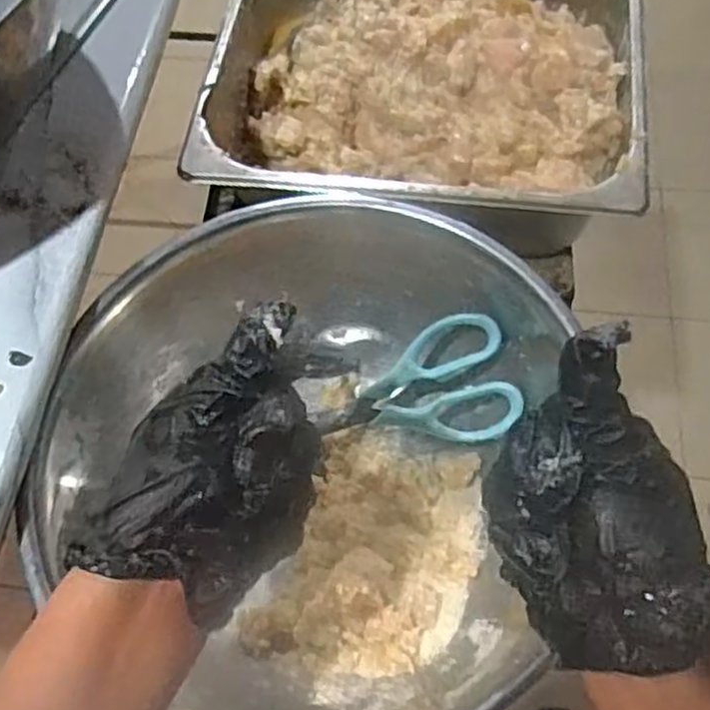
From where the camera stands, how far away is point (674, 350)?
4.294 feet

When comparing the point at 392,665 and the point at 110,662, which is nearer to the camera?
the point at 110,662

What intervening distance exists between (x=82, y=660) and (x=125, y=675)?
0.054ft

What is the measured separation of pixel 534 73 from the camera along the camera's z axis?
544 mm

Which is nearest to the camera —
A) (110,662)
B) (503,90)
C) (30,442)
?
(110,662)

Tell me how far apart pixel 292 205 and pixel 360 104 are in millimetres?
175

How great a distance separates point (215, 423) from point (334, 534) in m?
0.210

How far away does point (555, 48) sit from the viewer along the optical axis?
55.6 cm

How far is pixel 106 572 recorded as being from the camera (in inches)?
10.64

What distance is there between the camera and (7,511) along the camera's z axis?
384 mm

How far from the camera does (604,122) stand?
52.2 centimetres

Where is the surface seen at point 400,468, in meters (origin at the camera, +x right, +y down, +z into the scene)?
(0.030, 0.074, 0.498)

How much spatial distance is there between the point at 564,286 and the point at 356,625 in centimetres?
29.2

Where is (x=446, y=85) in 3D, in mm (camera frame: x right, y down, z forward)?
(70, -205, 567)

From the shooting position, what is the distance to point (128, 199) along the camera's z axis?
5.221 ft

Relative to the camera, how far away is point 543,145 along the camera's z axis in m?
0.530

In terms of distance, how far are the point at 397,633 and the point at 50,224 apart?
315 millimetres

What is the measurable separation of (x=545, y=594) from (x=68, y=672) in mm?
178

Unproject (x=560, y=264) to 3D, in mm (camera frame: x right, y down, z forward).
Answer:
(158, -70, 581)

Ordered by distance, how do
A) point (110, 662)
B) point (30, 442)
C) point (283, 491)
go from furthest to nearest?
1. point (30, 442)
2. point (283, 491)
3. point (110, 662)

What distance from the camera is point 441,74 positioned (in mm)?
569

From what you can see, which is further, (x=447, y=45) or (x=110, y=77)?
(x=447, y=45)

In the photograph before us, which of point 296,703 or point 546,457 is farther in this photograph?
point 296,703
